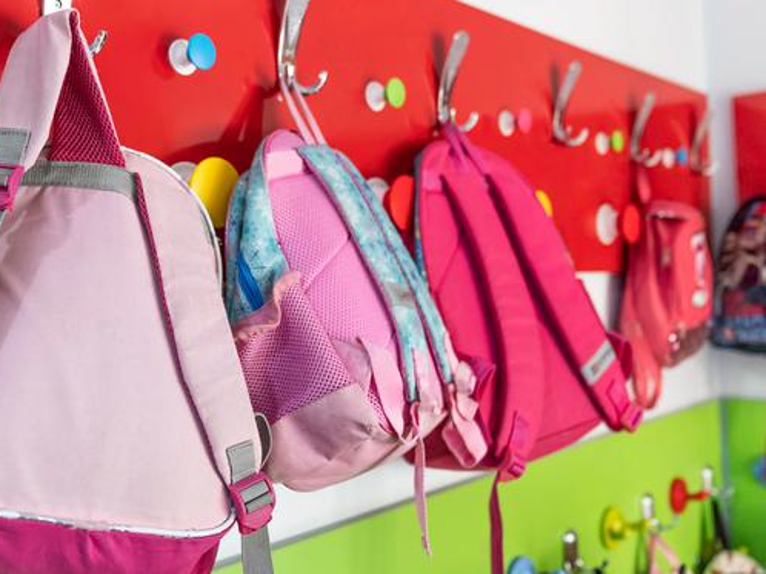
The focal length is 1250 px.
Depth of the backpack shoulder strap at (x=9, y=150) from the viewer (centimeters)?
Depth: 98.6 centimeters.
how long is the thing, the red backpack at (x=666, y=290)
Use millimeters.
I'd put the red backpack at (x=666, y=290) at 316 millimeters.
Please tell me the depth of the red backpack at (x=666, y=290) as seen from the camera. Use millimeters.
Estimated at 1938 millimeters.
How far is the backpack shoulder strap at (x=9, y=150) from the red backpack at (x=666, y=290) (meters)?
The distance is about 1.265 meters.
